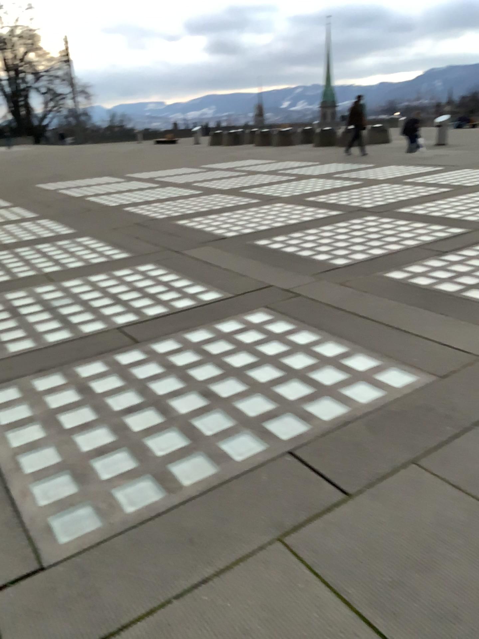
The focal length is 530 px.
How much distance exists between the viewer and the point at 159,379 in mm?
3225

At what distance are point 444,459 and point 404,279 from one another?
2.80 meters

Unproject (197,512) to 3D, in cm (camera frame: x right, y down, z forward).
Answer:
(-16, 79, 211)

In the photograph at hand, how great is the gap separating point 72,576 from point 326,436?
127 centimetres

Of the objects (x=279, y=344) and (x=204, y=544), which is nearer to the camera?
(x=204, y=544)

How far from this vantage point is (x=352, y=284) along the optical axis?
4812 millimetres

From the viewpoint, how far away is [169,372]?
3312 millimetres

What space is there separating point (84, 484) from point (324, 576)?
1.11 meters

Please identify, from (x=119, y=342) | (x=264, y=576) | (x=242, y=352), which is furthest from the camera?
(x=119, y=342)

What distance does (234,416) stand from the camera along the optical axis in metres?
2.79

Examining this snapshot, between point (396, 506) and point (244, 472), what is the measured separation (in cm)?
65

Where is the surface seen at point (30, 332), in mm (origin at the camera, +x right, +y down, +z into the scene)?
(-1615, 151, 4125)

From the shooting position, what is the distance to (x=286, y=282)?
16.3ft

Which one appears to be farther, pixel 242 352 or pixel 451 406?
pixel 242 352

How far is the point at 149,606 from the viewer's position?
5.56 ft

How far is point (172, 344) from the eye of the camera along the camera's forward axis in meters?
3.72

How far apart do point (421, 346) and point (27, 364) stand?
2.60 m

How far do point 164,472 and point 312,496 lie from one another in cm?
66

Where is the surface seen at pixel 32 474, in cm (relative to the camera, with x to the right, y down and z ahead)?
(-94, 73, 242)

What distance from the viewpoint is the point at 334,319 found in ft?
13.1

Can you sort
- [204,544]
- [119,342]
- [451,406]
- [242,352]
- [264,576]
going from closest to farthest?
1. [264,576]
2. [204,544]
3. [451,406]
4. [242,352]
5. [119,342]

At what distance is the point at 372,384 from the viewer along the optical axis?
119 inches

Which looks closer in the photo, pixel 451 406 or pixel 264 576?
pixel 264 576
